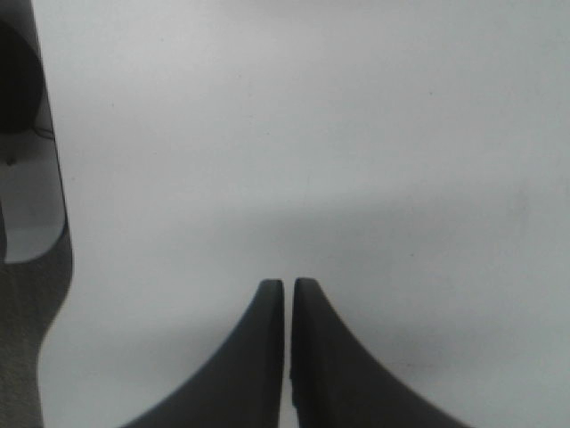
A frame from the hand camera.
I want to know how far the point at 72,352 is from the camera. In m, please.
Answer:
0.214 m.
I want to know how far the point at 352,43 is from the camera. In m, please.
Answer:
0.206 m.
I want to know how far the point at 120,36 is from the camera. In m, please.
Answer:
0.196 m.
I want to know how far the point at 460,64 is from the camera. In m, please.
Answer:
0.212 m.
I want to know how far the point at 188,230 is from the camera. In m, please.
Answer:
0.211 m.
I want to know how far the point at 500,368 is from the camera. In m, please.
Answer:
0.240 m.
